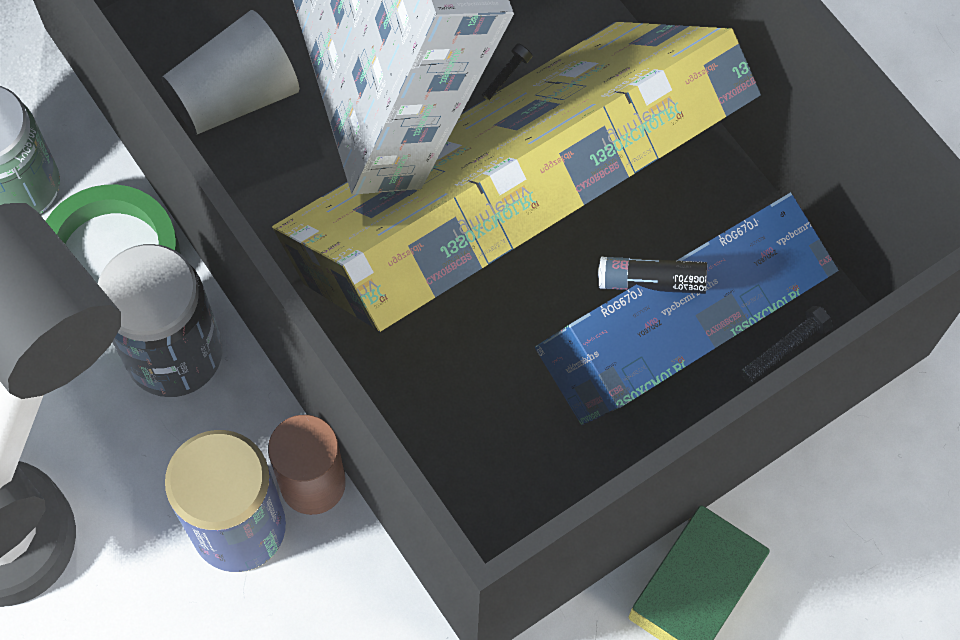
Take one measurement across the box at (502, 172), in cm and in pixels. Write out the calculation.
Actual size: about 34.3 cm
Edge pixels: (310, 288), (734, 35)
Apparent size = sqrt((734 - 310)^2 + (288 - 35)^2) = 494 px
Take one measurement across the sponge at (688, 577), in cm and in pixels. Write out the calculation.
Actual size: about 5.5 cm
Edge pixels: (663, 561), (733, 606)
Apparent size = sqrt((733 - 663)^2 + (606 - 561)^2) = 83 px
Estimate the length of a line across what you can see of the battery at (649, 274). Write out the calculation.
Actual size: about 7.0 cm
Edge pixels: (598, 272), (706, 278)
Apparent size = sqrt((706 - 598)^2 + (278 - 272)^2) = 108 px
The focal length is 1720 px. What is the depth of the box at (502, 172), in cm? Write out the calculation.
Depth = focal length * actual size / apparent size = 1720 * 34.3 / 494 = 119.4 cm
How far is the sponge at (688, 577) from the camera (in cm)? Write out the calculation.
Depth = focal length * actual size / apparent size = 1720 * 5.5 / 83 = 114.0 cm
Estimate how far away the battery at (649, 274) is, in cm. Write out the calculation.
Depth = focal length * actual size / apparent size = 1720 * 7.0 / 108 = 111.5 cm
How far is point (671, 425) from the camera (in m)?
1.231
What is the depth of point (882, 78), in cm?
109.0
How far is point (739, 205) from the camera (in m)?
1.297
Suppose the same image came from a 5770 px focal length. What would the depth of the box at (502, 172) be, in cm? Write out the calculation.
Depth = focal length * actual size / apparent size = 5770 * 34.3 / 494 = 400.6 cm
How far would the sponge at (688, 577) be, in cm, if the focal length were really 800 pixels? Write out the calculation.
Depth = focal length * actual size / apparent size = 800 * 5.5 / 83 = 53.0 cm
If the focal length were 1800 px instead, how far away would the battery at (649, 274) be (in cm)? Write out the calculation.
Depth = focal length * actual size / apparent size = 1800 * 7.0 / 108 = 116.7 cm
